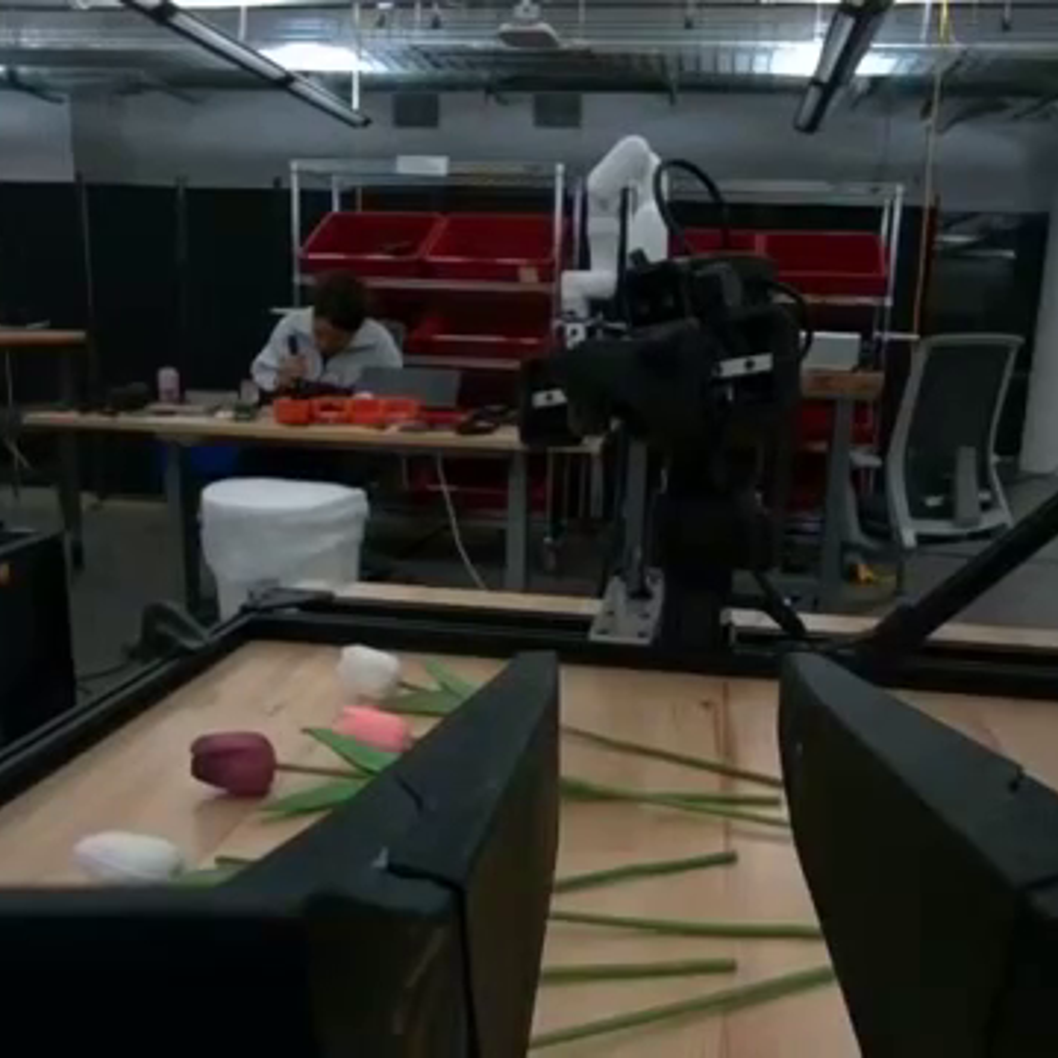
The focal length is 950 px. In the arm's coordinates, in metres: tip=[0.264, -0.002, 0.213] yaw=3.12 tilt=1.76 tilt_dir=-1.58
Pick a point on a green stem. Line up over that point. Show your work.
Green stem: at (724, 1000)
Spot straight below the gripper: below the picture
Error right in the picture: about 0.056 m
Error up in the picture: about 0.253 m
Picture right, in the arm's axes = (cos(yaw), sin(yaw)) = (cos(3.12), sin(3.12)) = (-1.000, 0.022)
Picture up, in the arm's axes = (-sin(yaw), cos(yaw)) = (-0.022, -1.000)
Move = error right * picture right + error up * picture up = 0.056 * (-1.000, 0.022) + 0.253 * (-0.022, -1.000) = (-0.062, -0.252) m
Target = tip + move = (0.264, -0.002) + (-0.062, -0.252) = (0.202, -0.254) m
Length of the move = sqrt((-0.062)^2 + (-0.252)^2) = 0.260 m
Lined up before the move (within 0.02 m)? 0.260 >= 0.02, so no
